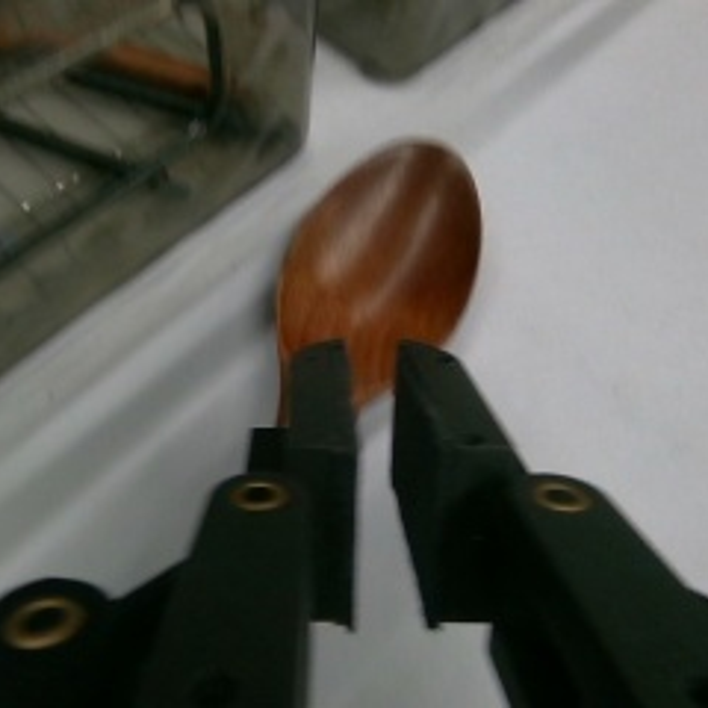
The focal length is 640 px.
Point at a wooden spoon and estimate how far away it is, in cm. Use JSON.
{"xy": [379, 269], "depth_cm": 14.4}
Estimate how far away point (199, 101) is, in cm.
16.9
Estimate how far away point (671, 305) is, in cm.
15.6
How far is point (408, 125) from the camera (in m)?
0.177
